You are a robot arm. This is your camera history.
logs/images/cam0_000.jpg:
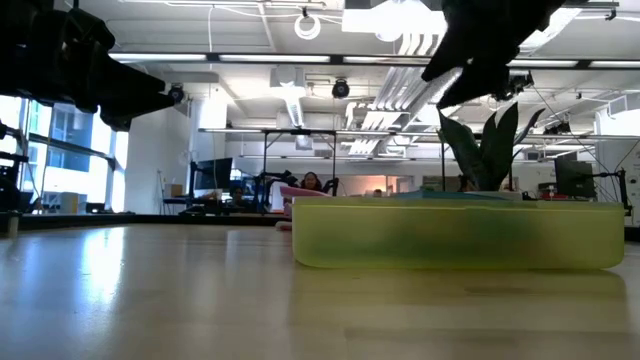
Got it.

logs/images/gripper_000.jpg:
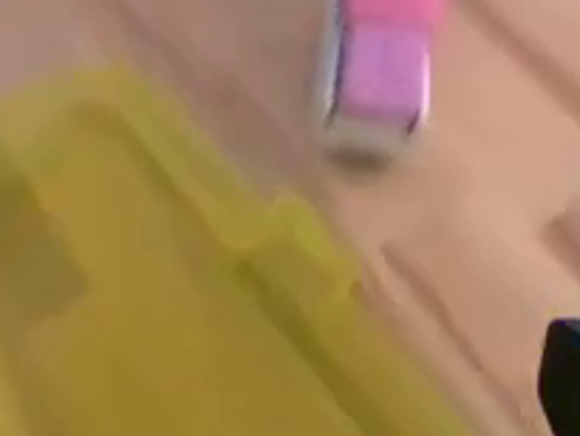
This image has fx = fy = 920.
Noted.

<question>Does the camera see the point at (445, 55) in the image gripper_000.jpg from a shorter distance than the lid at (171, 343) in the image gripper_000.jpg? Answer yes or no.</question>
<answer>no</answer>
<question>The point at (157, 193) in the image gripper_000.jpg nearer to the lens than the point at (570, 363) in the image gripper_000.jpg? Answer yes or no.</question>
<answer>no</answer>
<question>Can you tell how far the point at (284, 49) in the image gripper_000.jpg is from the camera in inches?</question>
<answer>The camera is 14.3 inches from the point at (284, 49) in the image gripper_000.jpg.</answer>
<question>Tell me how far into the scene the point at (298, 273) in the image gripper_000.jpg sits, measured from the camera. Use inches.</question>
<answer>Approximately 12.5 inches.</answer>
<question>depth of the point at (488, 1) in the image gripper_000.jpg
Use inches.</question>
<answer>The point at (488, 1) in the image gripper_000.jpg sits about 14.9 inches away.</answer>
